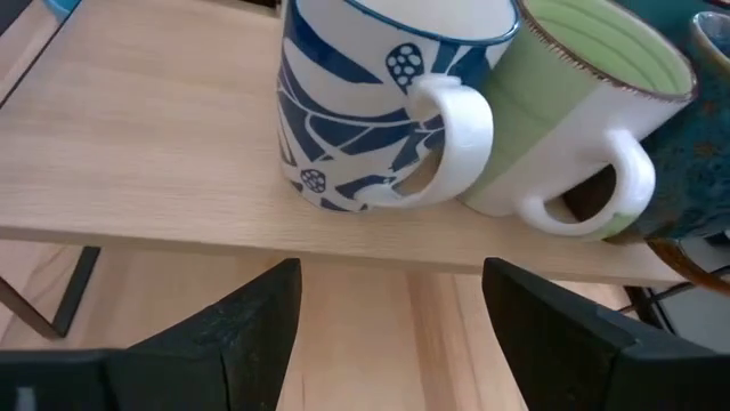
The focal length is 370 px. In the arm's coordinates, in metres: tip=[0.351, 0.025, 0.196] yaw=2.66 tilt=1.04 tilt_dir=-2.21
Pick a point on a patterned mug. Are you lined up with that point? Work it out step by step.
Patterned mug: at (376, 103)
Going straight down, the gripper lands at: (343, 342)
Offset right in the picture ~ -0.011 m (as if seen from straight overhead; perspective puts the point's pixel right of the landing spot)
Offset up in the picture ~ 0.053 m
Picture right, in the arm's axes = (cos(yaw), sin(yaw)) = (cos(2.66), sin(2.66)) = (-0.886, 0.463)
Picture up, in the arm's axes = (-sin(yaw), cos(yaw)) = (-0.463, -0.886)
Move = offset right * picture right + offset up * picture up = -0.011 * (-0.886, 0.463) + 0.053 * (-0.463, -0.886) = (-0.015, -0.052) m
New position = tip + move = (0.351, 0.025) + (-0.015, -0.052) = (0.336, -0.027) m
Length of the move = sqrt((-0.015)**2 + (-0.052)**2) = 0.054 m
Lined up (within 0.02 m)? 0.054 >= 0.02, so no
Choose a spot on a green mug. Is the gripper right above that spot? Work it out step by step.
Green mug: at (576, 114)
Going straight down, the gripper lands at: (343, 342)
Offset right in the picture ~ 0.071 m
Offset up in the picture ~ 0.067 m
Picture right, in the arm's axes = (cos(yaw), sin(yaw)) = (cos(2.66), sin(2.66)) = (-0.886, 0.463)
Picture up, in the arm's axes = (-sin(yaw), cos(yaw)) = (-0.463, -0.886)
Move = offset right * picture right + offset up * picture up = 0.071 * (-0.886, 0.463) + 0.067 * (-0.463, -0.886) = (-0.094, -0.026) m
New position = tip + move = (0.351, 0.025) + (-0.094, -0.026) = (0.257, -0.001) m
Length of the move = sqrt((-0.094)**2 + (-0.026)**2) = 0.098 m
Lined up (within 0.02 m)? 0.098 >= 0.02, so no
